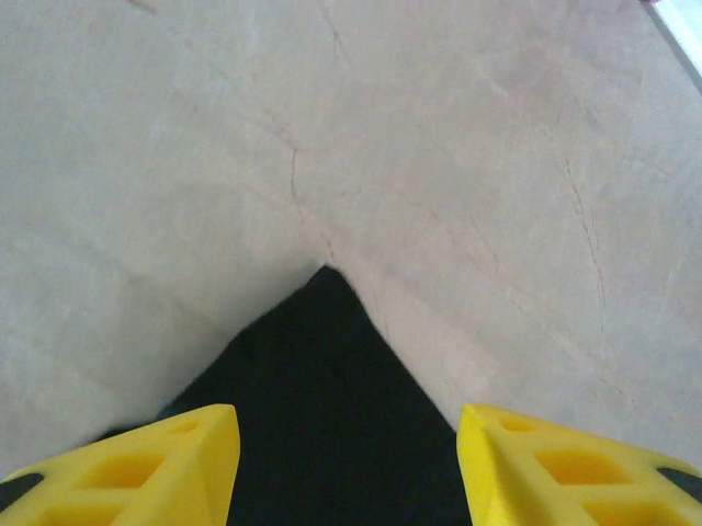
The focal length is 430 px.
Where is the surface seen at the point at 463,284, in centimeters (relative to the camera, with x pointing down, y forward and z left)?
(0.8, 18.0, -5.0)

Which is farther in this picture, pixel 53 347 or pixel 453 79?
pixel 453 79

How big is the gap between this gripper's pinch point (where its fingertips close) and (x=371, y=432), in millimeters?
86

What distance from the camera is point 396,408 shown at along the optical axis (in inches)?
6.85

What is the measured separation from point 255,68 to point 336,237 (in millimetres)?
64

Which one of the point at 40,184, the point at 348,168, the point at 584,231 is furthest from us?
the point at 584,231

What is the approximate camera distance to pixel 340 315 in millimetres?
160

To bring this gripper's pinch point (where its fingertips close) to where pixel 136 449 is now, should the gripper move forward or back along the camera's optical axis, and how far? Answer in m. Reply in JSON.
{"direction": "back", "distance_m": 0.023}

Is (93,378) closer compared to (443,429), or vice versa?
(93,378)

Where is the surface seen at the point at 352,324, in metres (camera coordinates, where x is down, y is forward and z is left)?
(0.023, 0.163, -0.003)

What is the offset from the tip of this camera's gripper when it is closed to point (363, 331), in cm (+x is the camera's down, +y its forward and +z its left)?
(-1.0, 7.2, -0.6)

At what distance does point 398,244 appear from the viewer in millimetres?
169

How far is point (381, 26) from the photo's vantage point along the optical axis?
0.156 m

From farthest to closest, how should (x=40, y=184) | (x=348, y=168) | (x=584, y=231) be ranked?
(x=584, y=231)
(x=348, y=168)
(x=40, y=184)

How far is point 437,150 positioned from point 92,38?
4.80 inches

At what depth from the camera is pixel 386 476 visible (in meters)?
0.176

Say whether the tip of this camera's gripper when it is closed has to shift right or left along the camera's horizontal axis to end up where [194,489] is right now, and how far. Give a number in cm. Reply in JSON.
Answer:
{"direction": "left", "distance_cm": 2.5}

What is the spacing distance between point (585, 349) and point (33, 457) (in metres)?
0.228

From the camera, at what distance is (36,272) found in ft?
0.430

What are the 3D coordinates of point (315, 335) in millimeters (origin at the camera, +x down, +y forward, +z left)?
(26, 156, 11)

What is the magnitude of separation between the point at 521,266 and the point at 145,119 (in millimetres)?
158

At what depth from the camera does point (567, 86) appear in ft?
0.609

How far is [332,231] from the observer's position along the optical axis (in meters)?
0.159

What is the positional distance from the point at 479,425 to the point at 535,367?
5.31 inches

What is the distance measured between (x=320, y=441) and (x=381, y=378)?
0.033 meters

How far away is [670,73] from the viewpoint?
0.669 feet

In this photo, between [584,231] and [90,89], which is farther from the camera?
[584,231]
